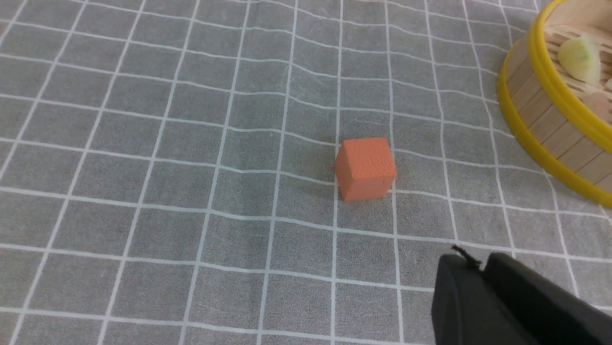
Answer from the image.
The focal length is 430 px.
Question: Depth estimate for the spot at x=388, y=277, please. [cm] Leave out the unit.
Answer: 31.4

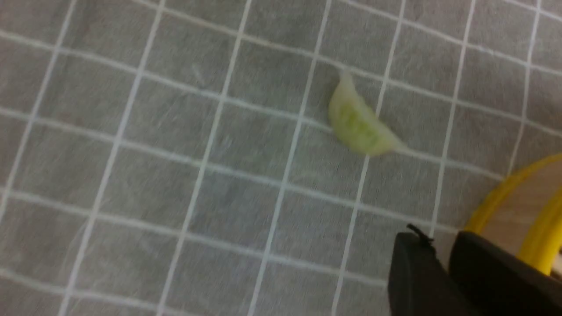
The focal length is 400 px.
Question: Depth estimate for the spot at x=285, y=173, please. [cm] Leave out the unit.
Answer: 24.2

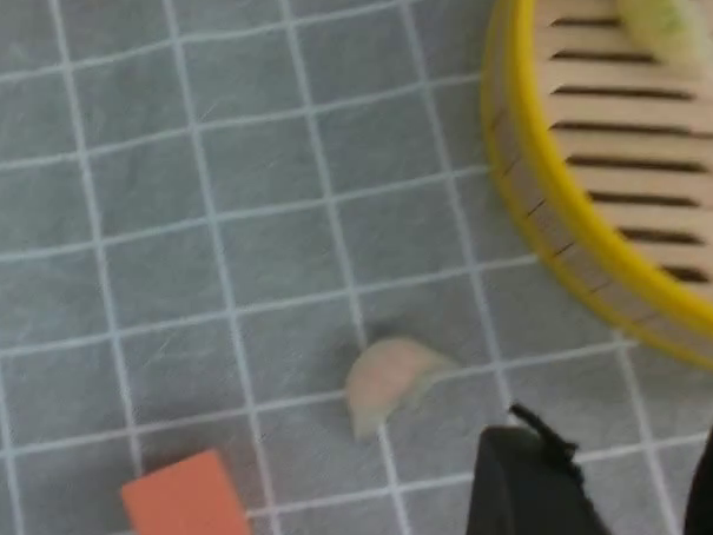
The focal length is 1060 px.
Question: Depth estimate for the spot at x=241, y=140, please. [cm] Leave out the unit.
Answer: 43.1

